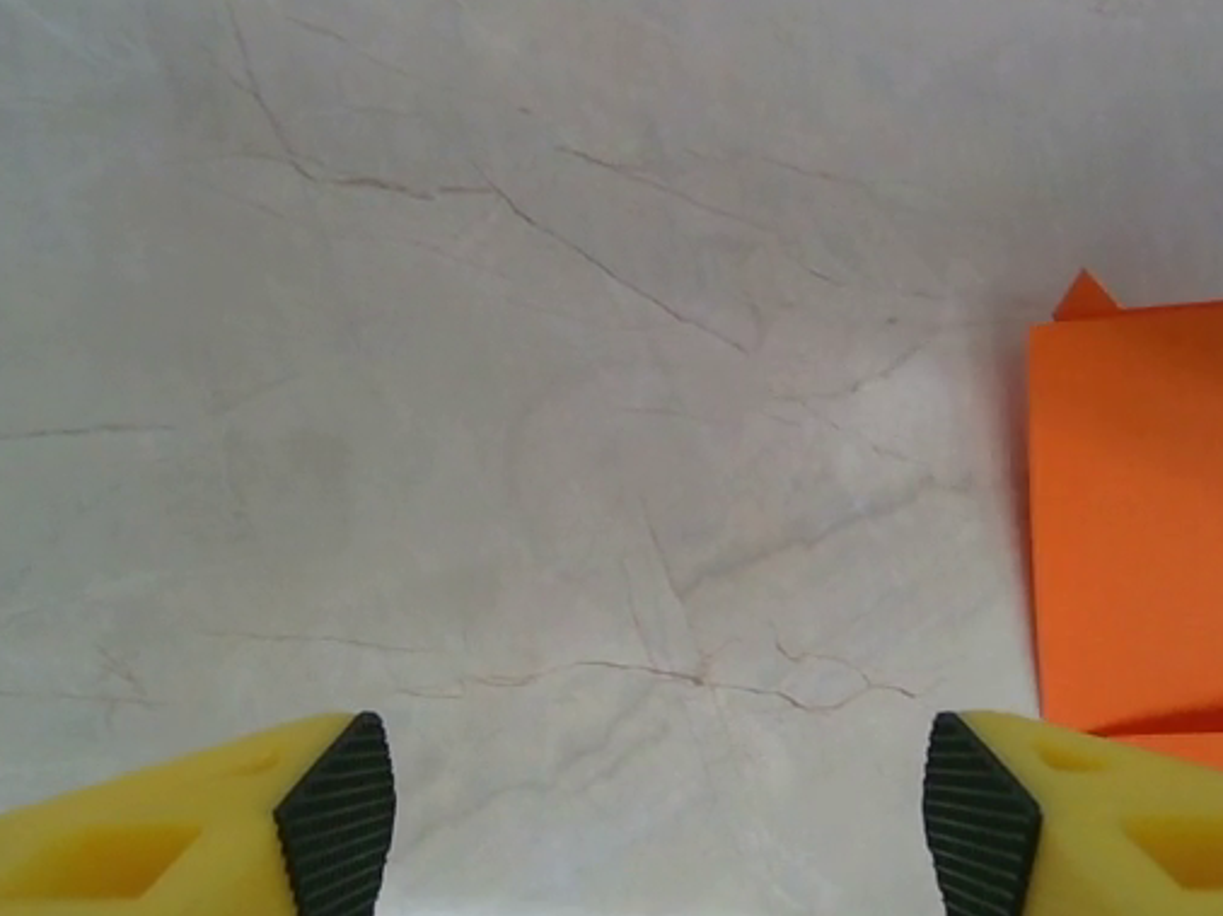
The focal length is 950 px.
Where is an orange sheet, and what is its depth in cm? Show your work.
Pixel: (1219, 445)
Endpoints: (1220, 303), (1220, 728)
Size in the image = 728 - 303 = 425 px
Actual size ≈ 10.1 cm
Depth = focal length * actual size / size in the image = 950 * 10.1 / 425 = 22.6 cm
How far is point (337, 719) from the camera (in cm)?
8.5
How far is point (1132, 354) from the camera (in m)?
0.21
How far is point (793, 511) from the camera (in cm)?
19.9
